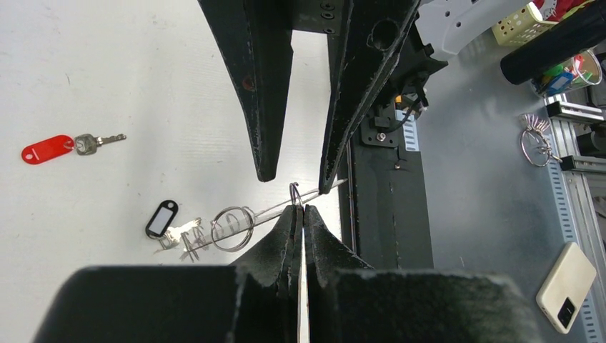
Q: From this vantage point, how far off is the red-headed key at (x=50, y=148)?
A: 340 mm
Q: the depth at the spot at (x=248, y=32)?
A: 105 mm
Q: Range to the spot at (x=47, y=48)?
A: 365 mm
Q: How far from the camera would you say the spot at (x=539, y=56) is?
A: 600 mm
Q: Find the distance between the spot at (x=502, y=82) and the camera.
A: 653 mm
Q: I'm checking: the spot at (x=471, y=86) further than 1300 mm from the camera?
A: no
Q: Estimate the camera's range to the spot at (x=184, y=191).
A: 380 mm
